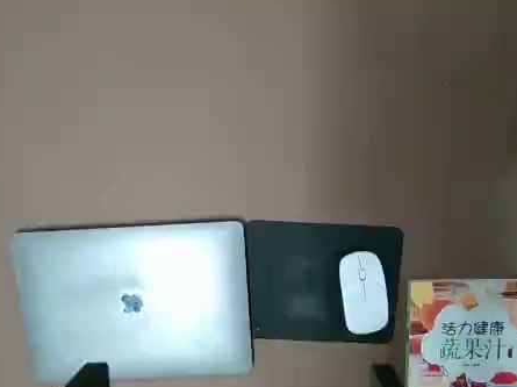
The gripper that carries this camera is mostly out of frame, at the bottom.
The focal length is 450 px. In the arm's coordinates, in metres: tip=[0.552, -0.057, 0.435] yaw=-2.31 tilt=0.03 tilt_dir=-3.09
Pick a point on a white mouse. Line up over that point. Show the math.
White mouse: at (363, 292)
Spot straight below the gripper: (258, 213)
Error right in the image ≈ 0.134 m
Error up in the image ≈ -0.100 m
Image right, in the arm's axes = (cos(yaw), sin(yaw)) = (cos(-2.31), sin(-2.31)) = (-0.674, -0.739)
Image up, in the arm's axes = (-sin(yaw), cos(yaw)) = (0.739, -0.674)
Move = error right × image right + error up × image up = 0.134 × (-0.674, -0.739) + (-0.100) × (0.739, -0.674) = (-0.164, -0.032) m
Target = tip + move = (0.552, -0.057) + (-0.164, -0.032) = (0.388, -0.089) m
Distance to move = √((-0.164)² + (-0.032)²) = 0.167 m
Lined up already (within 0.02 m)? 0.167 ≥ 0.02, so no
